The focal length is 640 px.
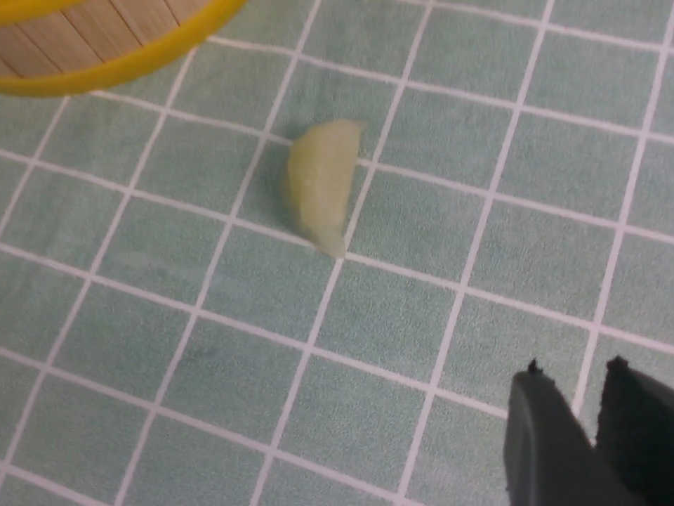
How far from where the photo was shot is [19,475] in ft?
0.799

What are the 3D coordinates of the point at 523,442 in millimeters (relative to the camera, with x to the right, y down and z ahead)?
(26, 26, 89)

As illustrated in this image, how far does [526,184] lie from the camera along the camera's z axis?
0.251m

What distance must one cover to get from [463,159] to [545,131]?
0.034 metres

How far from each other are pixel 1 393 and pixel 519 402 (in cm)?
22.8

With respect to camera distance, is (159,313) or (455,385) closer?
(455,385)

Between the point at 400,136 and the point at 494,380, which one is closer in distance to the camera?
the point at 494,380

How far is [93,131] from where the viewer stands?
0.284 meters

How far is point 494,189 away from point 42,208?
0.628ft

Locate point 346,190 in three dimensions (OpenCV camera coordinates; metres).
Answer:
(0.004, -0.024, 0.250)

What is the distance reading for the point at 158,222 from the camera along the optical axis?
0.266m

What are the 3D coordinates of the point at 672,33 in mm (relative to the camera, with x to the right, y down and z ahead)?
(135, -89, 263)

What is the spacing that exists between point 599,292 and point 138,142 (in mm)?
198

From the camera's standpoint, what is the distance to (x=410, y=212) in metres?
0.253

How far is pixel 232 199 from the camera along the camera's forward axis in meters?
0.265

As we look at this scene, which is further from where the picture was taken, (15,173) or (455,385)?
(15,173)

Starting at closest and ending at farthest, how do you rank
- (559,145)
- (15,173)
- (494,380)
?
(494,380)
(559,145)
(15,173)

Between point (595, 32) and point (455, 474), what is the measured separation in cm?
18.5

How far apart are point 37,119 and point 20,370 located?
0.114 meters

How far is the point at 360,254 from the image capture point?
250mm

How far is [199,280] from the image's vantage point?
0.839ft

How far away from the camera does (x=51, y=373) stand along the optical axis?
25.3 cm

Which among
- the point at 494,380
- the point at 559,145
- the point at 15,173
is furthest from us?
the point at 15,173
